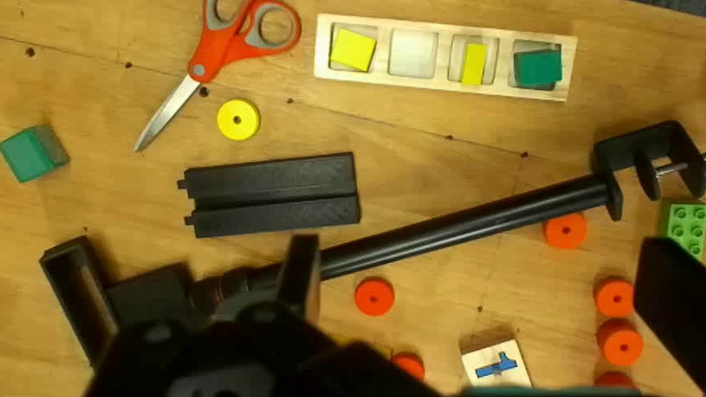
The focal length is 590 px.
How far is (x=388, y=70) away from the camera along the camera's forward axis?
50.2 cm

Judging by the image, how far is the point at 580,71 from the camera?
1.620ft

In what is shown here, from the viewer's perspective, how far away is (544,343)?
56.5 cm

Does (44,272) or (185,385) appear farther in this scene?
(44,272)

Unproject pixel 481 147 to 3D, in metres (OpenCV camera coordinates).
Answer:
(0.113, -0.046, 0.520)

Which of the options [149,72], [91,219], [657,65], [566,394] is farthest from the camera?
[91,219]

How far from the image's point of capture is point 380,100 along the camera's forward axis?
51.7 centimetres

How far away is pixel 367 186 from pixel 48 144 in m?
0.287

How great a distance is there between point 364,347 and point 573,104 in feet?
1.501

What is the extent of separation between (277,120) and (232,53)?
2.69 inches

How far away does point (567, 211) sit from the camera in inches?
19.29

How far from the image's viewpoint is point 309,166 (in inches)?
20.92

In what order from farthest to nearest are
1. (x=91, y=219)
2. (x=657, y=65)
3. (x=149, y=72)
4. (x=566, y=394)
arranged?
(x=91, y=219) → (x=149, y=72) → (x=657, y=65) → (x=566, y=394)

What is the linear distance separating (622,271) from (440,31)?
0.898ft

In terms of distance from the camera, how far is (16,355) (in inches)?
24.53

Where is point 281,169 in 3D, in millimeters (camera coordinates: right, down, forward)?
(-64, -26, 535)

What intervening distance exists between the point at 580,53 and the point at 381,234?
0.750 ft

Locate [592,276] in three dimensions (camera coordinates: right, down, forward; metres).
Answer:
(0.220, 0.072, 0.543)

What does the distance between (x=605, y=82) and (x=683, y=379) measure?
0.296 meters

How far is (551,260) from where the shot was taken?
0.543m

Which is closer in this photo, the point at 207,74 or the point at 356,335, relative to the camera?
the point at 207,74

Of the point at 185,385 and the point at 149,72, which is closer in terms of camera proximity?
the point at 185,385

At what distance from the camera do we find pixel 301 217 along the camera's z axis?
0.544 meters
